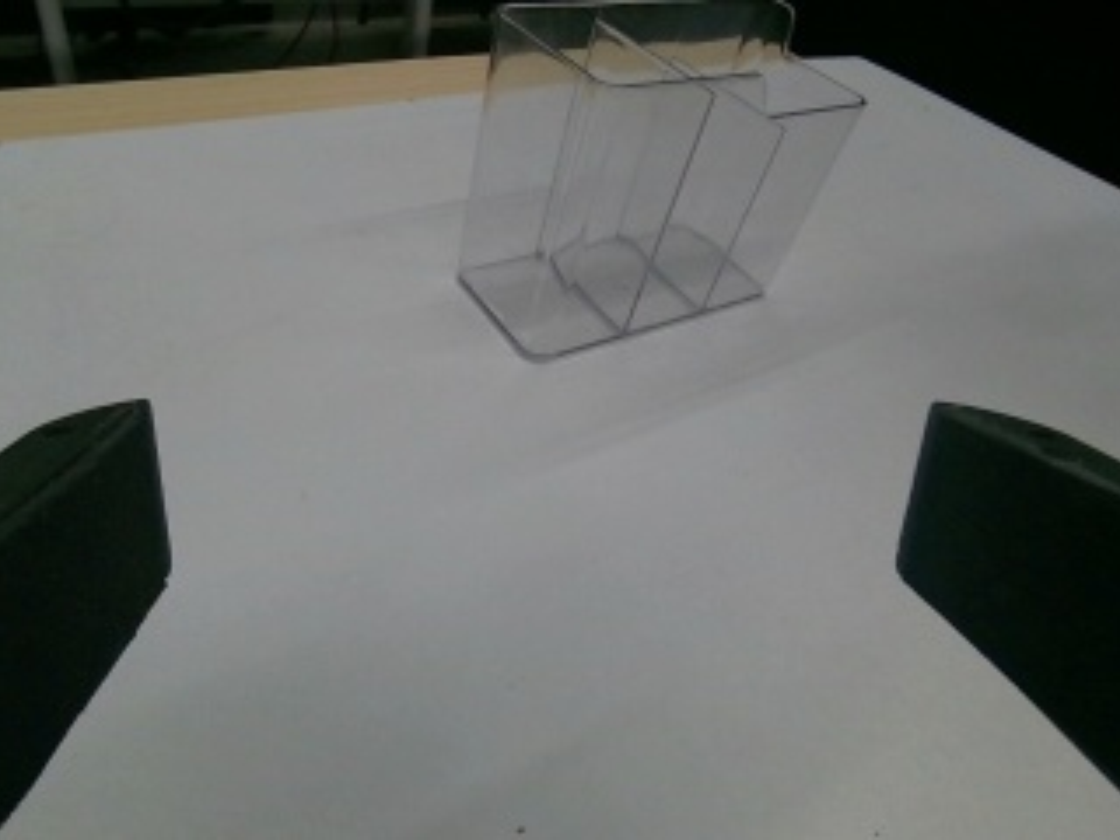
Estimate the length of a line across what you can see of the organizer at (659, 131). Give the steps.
Actual size ≈ 13.1 cm
Edges: (472, 182), (822, 177)
Size in the image = √((822 - 472)² + (182 - 177)²) = 350 px
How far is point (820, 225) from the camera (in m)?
0.383
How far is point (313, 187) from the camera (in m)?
0.336
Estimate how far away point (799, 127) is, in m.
0.256
